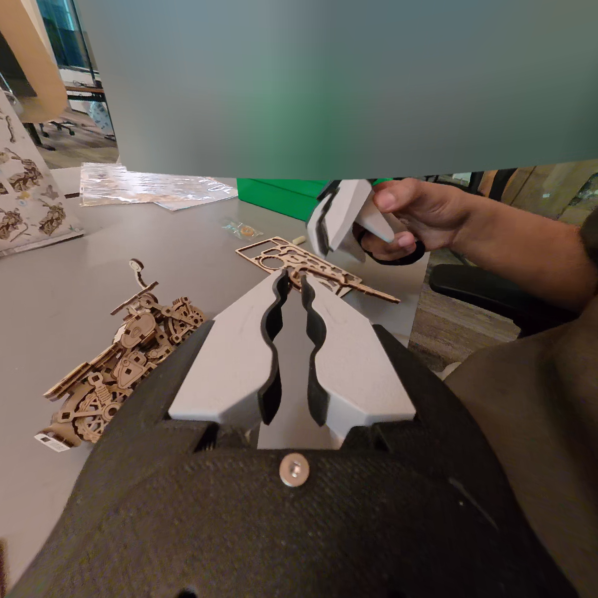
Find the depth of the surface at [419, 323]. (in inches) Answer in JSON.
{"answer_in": 56.0}
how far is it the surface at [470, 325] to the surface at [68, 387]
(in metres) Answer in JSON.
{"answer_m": 1.766}
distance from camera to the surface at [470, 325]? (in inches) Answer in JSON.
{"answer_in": 58.4}
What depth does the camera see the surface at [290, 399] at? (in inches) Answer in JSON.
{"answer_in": 7.9}
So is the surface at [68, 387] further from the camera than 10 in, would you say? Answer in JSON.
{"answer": false}
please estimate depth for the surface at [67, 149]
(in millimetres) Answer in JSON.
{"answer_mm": 3147}
